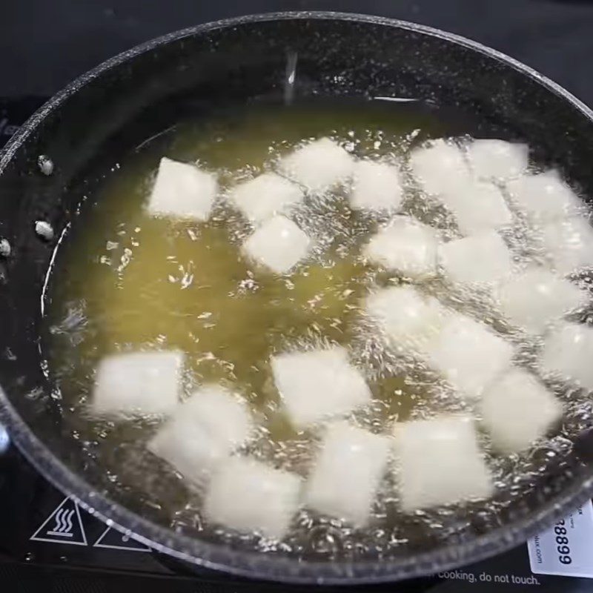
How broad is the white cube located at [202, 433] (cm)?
2.8 centimetres
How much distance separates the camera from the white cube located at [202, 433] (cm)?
46.3 centimetres
